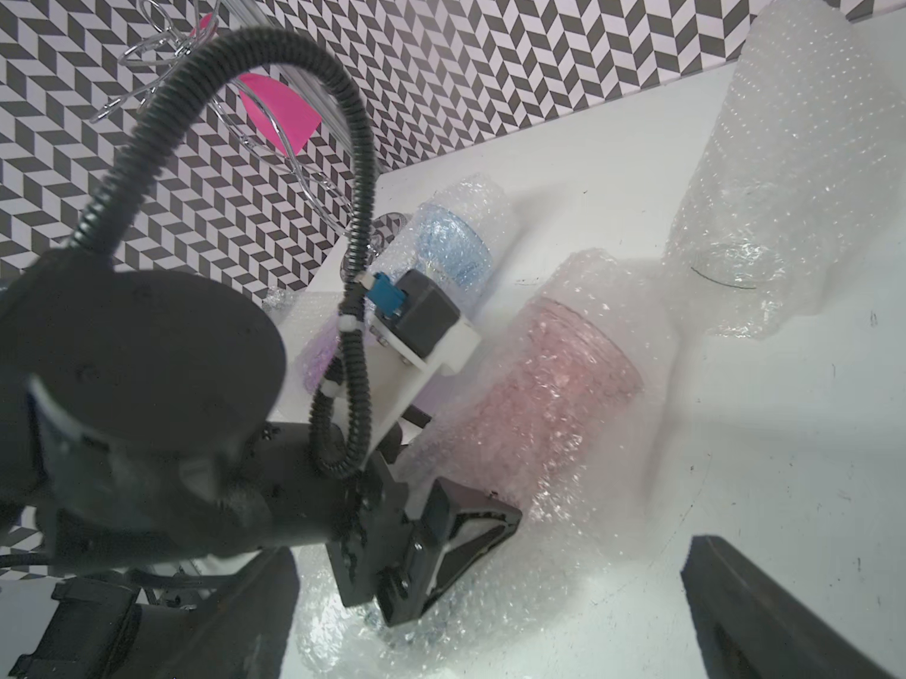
How far apart sideways are the gripper tips and the pink vase near x=564, y=391, and in what direction? Report lengths in cm. -> 6.4 cm right.
What's the approach distance from the fingertips to the pink vase near x=564, y=391? Report lengths in cm. -> 13.6 cm.
